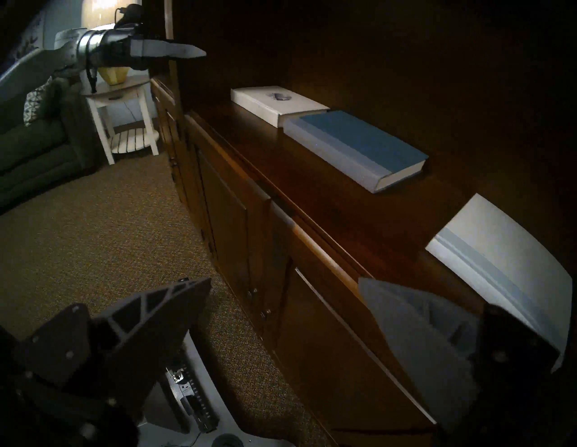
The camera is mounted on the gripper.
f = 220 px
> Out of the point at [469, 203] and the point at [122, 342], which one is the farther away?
The more distant is the point at [469, 203].
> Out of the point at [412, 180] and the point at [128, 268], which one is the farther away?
The more distant is the point at [128, 268].
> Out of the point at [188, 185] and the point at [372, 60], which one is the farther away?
The more distant is the point at [188, 185].
